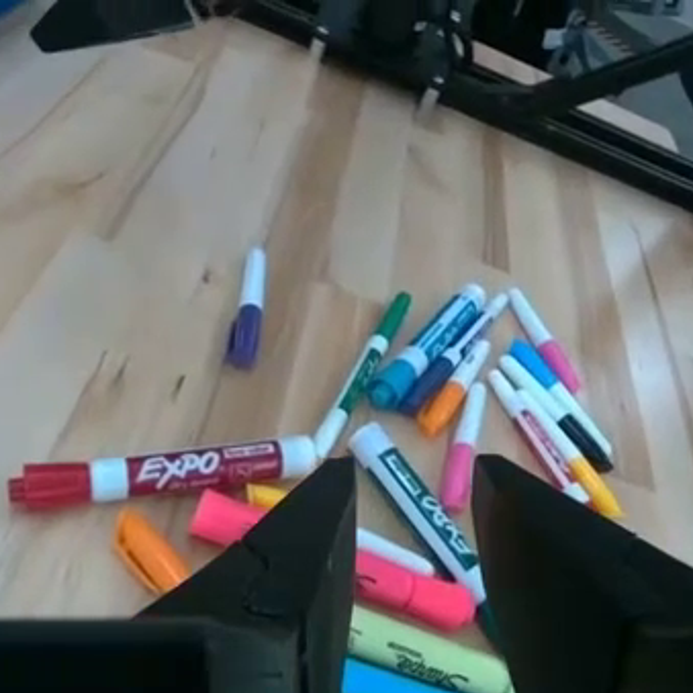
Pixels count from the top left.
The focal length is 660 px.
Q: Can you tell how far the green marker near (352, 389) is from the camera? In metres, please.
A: ~0.335 m
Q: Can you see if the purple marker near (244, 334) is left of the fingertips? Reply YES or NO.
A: YES
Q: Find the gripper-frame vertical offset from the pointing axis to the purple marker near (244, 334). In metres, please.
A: down by 0.039 m
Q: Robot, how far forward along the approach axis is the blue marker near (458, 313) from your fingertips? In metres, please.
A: ~0.285 m
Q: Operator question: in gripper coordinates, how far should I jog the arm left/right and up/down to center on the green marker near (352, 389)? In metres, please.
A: left by 0.015 m / down by 0.066 m
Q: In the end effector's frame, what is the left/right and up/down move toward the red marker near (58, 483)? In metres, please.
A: left by 0.124 m / down by 0.067 m
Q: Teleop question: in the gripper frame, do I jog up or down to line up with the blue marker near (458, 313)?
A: down
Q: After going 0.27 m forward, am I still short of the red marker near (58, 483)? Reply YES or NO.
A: NO
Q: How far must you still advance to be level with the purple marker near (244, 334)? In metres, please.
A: ~0.223 m
